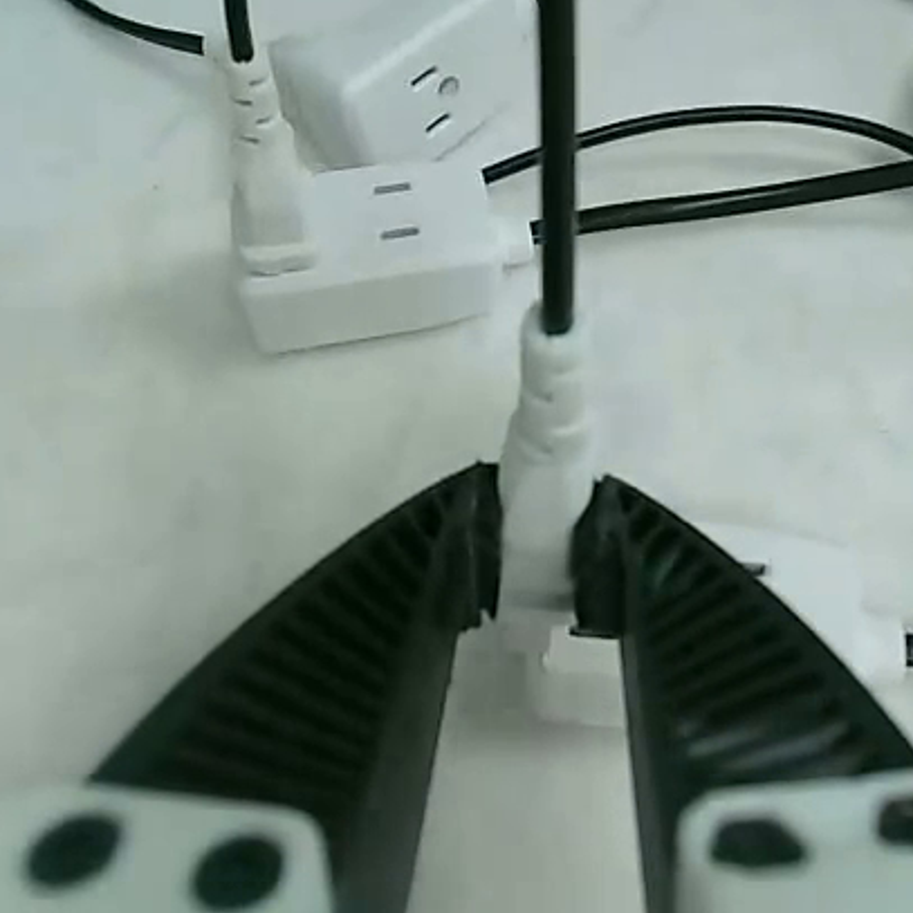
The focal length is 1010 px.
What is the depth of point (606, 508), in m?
0.129
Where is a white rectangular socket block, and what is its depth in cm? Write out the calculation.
Pixel: (409, 243)
Endpoints: (358, 169), (384, 335)
Size in pixels = sqrt((384 - 358)^2 + (335 - 169)^2) = 168 px
Actual size: about 3.1 cm
Depth = focal length * actual size / size in pixels = 1010 * 3.1 / 168 = 18.6 cm
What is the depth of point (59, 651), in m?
0.159
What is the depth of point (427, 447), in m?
0.180
